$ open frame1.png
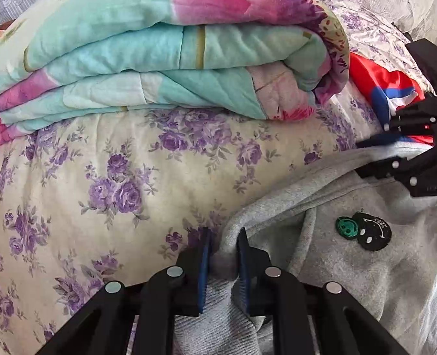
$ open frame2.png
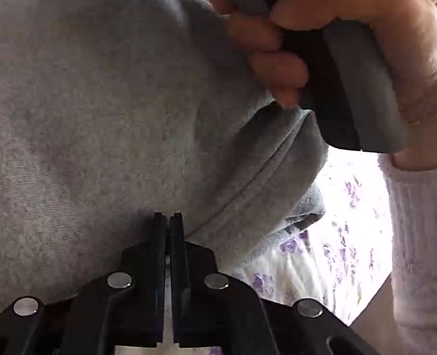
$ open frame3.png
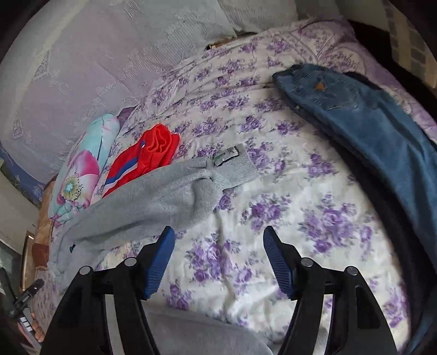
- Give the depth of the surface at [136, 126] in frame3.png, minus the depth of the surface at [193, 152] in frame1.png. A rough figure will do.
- 363 millimeters
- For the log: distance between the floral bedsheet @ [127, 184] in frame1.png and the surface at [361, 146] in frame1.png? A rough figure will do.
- 224 millimeters
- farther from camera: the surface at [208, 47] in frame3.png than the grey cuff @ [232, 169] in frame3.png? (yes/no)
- yes
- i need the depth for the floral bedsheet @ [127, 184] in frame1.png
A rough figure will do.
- 123 millimeters
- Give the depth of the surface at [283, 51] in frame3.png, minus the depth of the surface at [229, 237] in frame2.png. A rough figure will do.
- 171 millimeters
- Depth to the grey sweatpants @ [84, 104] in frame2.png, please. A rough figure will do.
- 118 millimeters
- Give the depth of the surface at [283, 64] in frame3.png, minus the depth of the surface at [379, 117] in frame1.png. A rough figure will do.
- 122 millimeters
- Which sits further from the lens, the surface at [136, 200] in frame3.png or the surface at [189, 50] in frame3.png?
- the surface at [189, 50] in frame3.png
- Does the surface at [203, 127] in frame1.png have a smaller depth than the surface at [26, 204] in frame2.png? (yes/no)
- no
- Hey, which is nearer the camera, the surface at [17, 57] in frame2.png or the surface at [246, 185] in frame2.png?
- the surface at [17, 57] in frame2.png
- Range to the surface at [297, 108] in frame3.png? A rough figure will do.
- 262 millimeters
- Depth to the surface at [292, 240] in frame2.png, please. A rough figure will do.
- 221 millimeters
